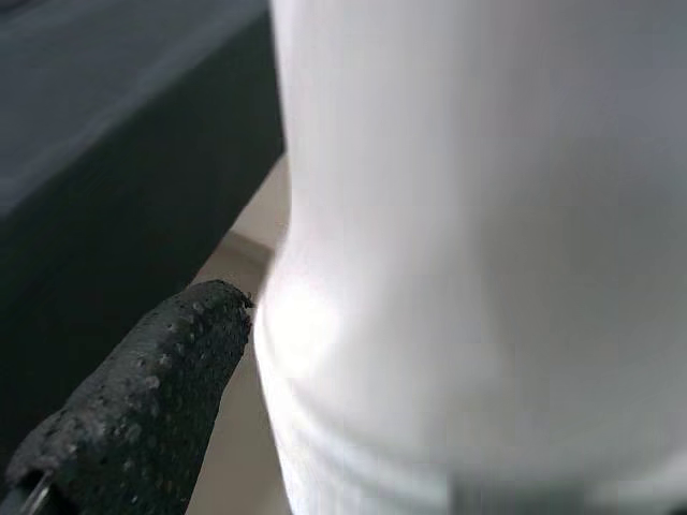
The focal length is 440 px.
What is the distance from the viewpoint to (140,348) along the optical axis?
0.07 meters

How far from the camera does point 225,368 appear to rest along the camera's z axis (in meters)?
0.08

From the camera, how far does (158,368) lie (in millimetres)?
63

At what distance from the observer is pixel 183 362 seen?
0.219 ft

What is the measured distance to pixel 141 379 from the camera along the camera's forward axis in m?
0.06

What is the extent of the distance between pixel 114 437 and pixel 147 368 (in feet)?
0.03

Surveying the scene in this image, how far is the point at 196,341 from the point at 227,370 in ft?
0.05

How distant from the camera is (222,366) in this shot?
3.17 inches

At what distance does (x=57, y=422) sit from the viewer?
0.06m

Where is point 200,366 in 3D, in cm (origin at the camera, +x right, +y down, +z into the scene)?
(-2.4, 1.8, 7.1)

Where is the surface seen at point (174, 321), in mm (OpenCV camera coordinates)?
(-28, 11, 72)

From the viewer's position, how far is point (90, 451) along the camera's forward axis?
0.05m

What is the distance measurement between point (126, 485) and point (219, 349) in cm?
2.7
